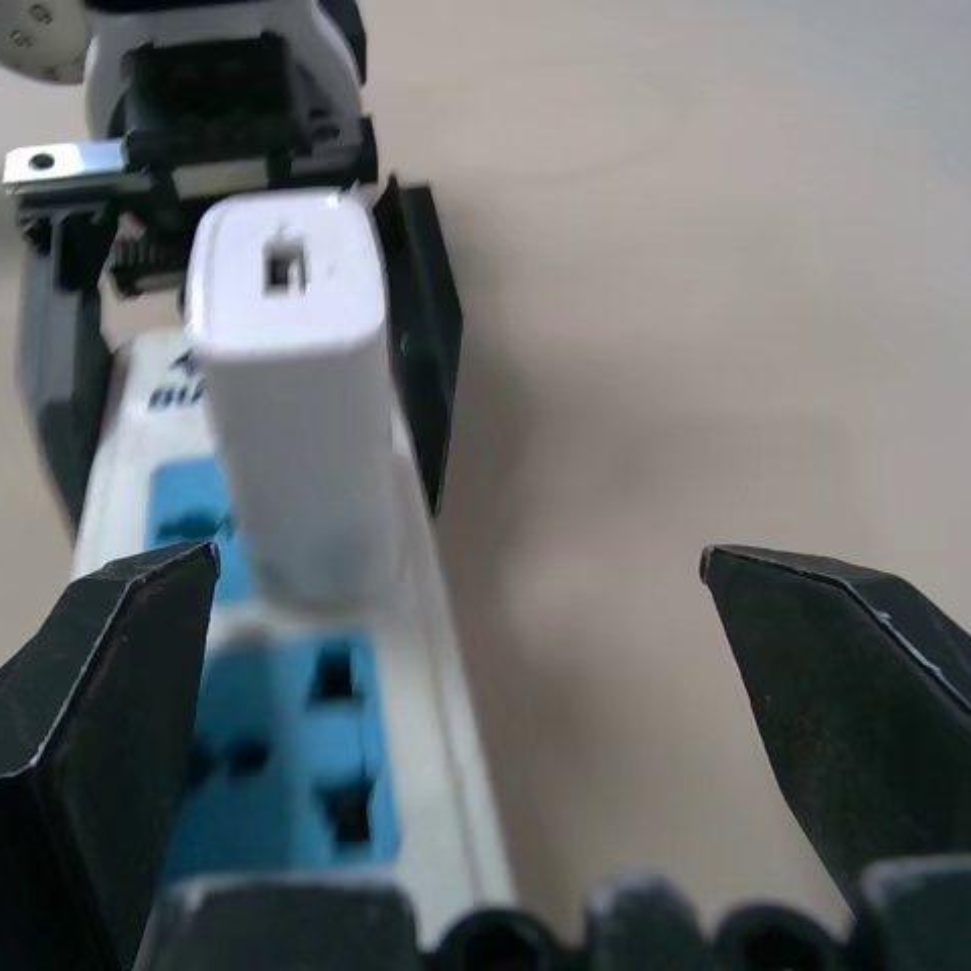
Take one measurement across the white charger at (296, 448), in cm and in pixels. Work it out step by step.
Physical size ≈ 6.1 cm
Edge pixels: (276, 194), (309, 603)
Apparent size = sqrt((309 - 276)^2 + (603 - 194)^2) = 410 px
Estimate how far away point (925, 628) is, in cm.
7.0
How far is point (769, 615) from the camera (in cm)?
8.9
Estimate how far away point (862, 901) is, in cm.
5.2
